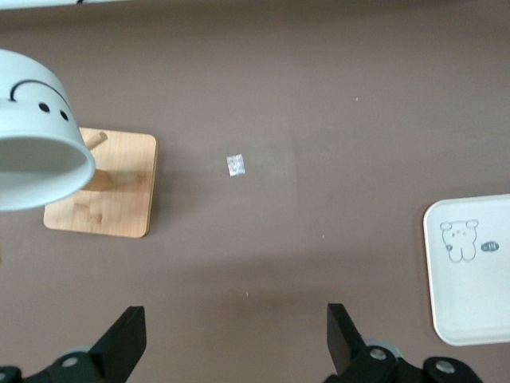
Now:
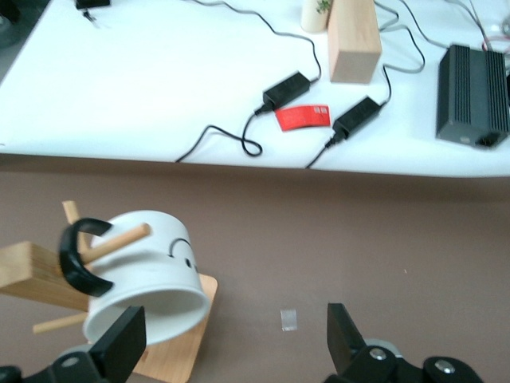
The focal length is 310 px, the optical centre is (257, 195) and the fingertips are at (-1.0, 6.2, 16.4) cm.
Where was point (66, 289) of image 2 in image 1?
out of view
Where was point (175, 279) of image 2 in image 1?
[20, 126]
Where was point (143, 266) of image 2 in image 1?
out of view
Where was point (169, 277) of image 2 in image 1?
[10, 124]
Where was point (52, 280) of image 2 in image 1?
out of view
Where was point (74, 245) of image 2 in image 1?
out of view
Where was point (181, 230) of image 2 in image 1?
[35, 71]
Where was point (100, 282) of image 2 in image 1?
out of view
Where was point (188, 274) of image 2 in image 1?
[43, 119]
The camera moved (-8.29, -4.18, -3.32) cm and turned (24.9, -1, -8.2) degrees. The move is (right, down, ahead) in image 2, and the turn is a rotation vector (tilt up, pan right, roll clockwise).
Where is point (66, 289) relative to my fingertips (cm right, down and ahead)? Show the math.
Match in image 1: out of view, so can't triangulate
Depth by eye ≈ 22.5 cm
Right of the camera ≈ -14.1 cm
Down from the camera ≈ 6.9 cm
From the fingertips = (right, down, depth) - fingertips = (-14.1, 6.9, 22.5) - (-1.0, 6.2, 16.4) = (-13.1, 0.7, 6.1) cm
If I closed now, would that point be between the fingertips? no
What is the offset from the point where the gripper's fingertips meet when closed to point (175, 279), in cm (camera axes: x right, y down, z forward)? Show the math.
Match in image 1: (20, 126)
Lens distortion: small
With the camera's turn undone = (20, 126) rotated by (-24.9, 1, 8.2) degrees = (36, 230)
Parallax in x = 36 - 175 = -139 px
Pixels from centre = 36 - 257 = -221 px
Depth = (focal length × move right - pixels from centre × move ahead) / parallax = (310 × (-8.29) - (-221) × (-3.32)) / (-139) = (-2569.9 - 733.72) / (-139) = -3303.62 / (-139) = 23.8 cm
Right of the camera = (x - centre x) × depth / focal length = (175 - 257) × 23.8 / 310 = -6.3 cm
Down from the camera = (y - centre y) × depth / focal length = (279 - 195) × 23.8 / 310 = 6.4 cm
From the fingertips = (right, down, depth) - fingertips = (-6.3, 6.4, 23.8) - (-1.0, 6.2, 16.4) = (-5.3, 0.2, 7.4) cm
If I closed now, would that point be between the fingertips? no
